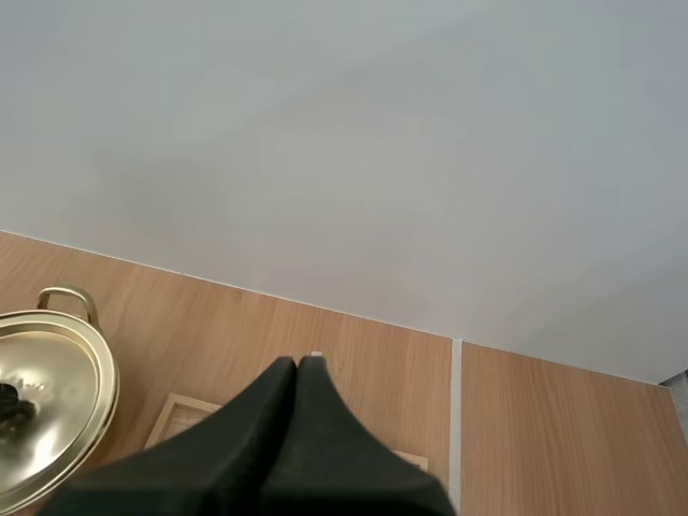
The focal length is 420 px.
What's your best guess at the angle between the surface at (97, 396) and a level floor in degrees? 19 degrees
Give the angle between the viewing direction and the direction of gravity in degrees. 38 degrees
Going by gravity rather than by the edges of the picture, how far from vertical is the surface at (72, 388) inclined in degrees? 80 degrees
